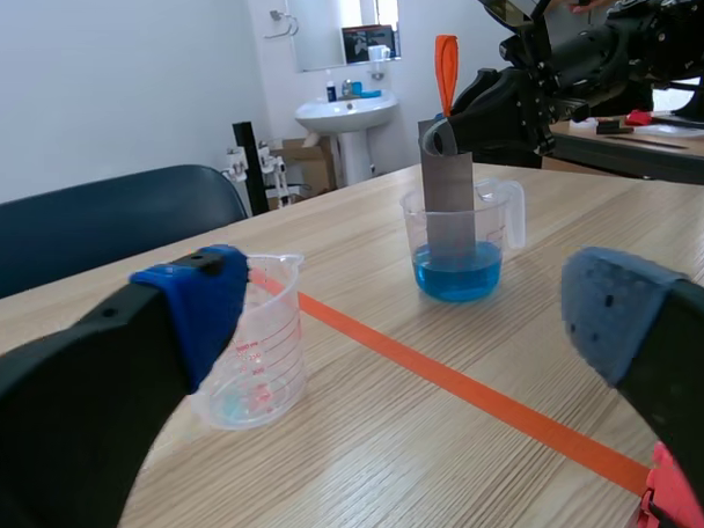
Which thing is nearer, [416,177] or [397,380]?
[397,380]

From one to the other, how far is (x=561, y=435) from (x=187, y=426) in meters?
0.228

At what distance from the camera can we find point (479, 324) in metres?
0.362

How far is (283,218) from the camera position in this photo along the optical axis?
69.3 centimetres

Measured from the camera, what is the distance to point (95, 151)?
206.6 centimetres

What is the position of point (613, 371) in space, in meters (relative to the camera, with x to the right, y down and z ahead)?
(0.056, 0.023, 0.095)

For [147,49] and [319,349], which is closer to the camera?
[319,349]

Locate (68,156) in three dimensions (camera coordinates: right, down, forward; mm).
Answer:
(-1237, -469, 2009)

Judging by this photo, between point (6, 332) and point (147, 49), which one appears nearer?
point (6, 332)

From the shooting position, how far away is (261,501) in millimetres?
234

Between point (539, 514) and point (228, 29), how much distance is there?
2.547 meters

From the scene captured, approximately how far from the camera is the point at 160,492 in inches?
9.73

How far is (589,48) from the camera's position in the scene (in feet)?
1.099

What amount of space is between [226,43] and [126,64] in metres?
0.498

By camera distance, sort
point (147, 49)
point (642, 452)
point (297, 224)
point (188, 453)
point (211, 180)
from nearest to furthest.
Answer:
point (642, 452), point (188, 453), point (297, 224), point (211, 180), point (147, 49)

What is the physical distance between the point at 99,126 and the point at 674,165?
216.1cm

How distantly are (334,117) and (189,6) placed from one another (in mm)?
855

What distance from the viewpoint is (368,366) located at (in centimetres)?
33.1

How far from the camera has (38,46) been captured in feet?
6.079

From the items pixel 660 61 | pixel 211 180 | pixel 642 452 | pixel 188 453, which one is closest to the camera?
pixel 642 452

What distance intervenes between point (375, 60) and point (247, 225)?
232.6cm

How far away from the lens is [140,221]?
724mm

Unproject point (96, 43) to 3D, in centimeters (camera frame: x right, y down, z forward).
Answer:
(-108.7, -94.1, 196.3)
